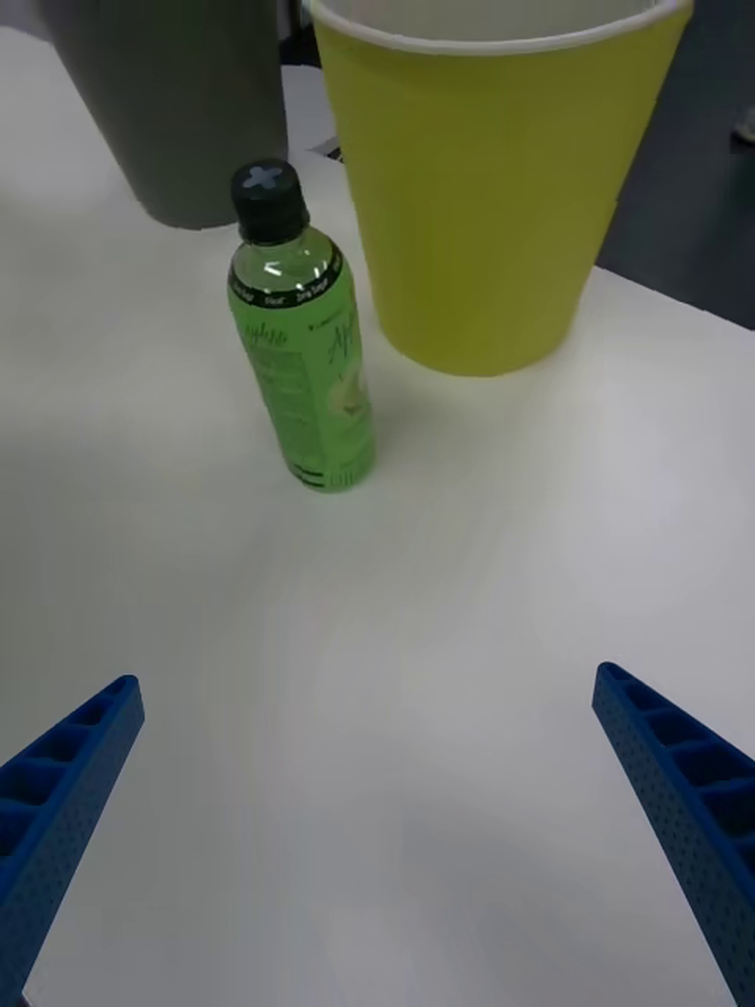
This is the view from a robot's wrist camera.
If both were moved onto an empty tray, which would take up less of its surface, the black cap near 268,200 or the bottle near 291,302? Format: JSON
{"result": "the black cap"}
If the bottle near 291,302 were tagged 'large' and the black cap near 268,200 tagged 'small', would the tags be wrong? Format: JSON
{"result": "no"}
